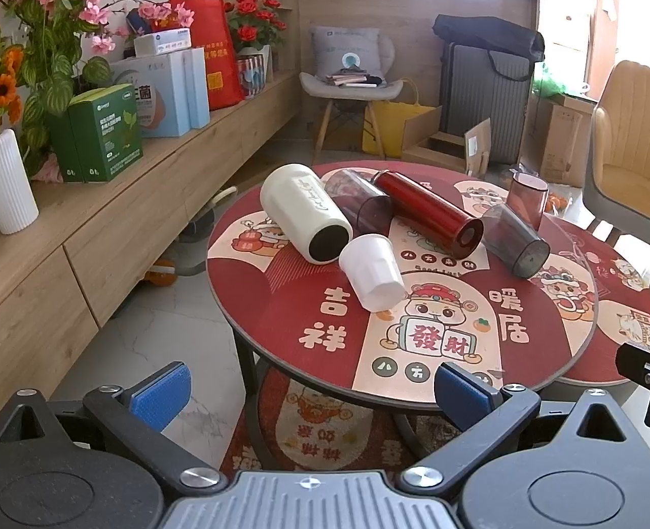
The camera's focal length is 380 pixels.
estimated 3D distance, the spot at (101,171) to the white vase at (4,183) - 23 centimetres
real distance the reddish translucent cup at (528,198) to the spot at (176,98) - 87 centimetres
the spot at (508,101) or the round red table at (317,337) farther away - the spot at (508,101)
red metal tumbler position in the image - (428,213)
